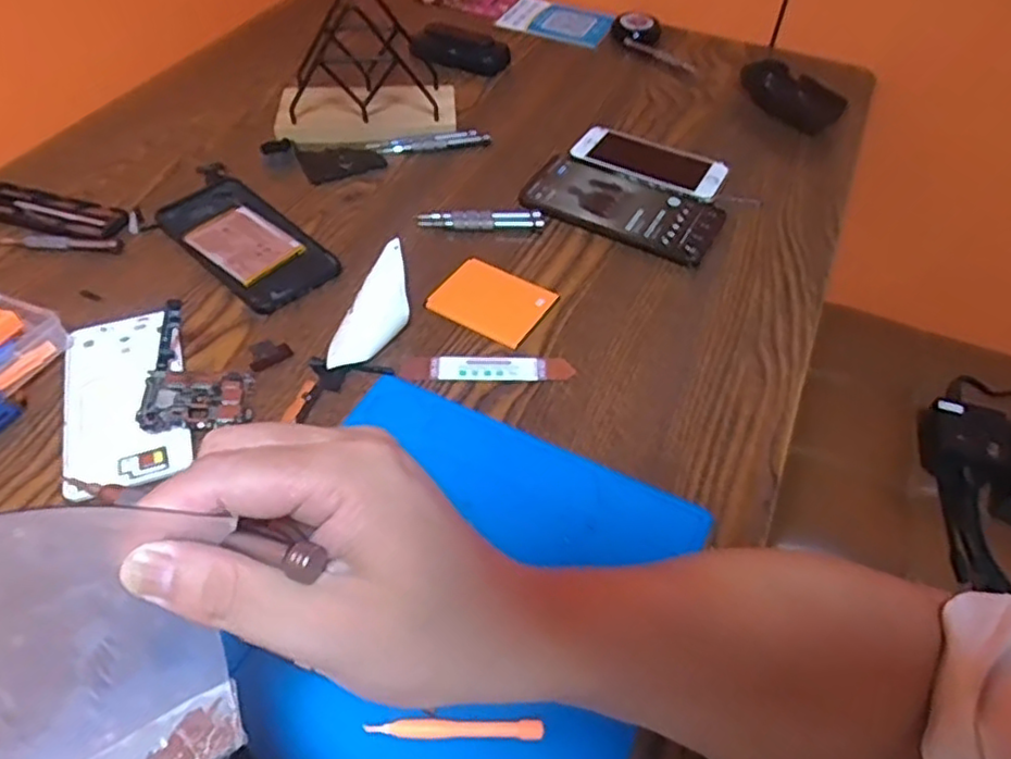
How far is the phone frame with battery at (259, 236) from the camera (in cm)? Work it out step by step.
Edge pixels: (192, 192), (307, 293)
True span parallel to the image plane ~ 12.2 cm
Span in the image = sqrt((307 - 192)**2 + (293 - 192)**2) = 153 px
Focal length ~ 700 px
Distance = focal length * true span / span in the image = 700 * 12.2 / 153 = 55.8 cm
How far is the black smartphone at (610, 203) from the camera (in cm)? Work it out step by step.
Edge pixels: (531, 178), (715, 240)
True span parallel to the image plane ~ 16.5 cm
Span in the image = sqrt((715 - 531)**2 + (240 - 178)**2) = 194 px
Distance = focal length * true span / span in the image = 700 * 16.5 / 194 = 59.5 cm
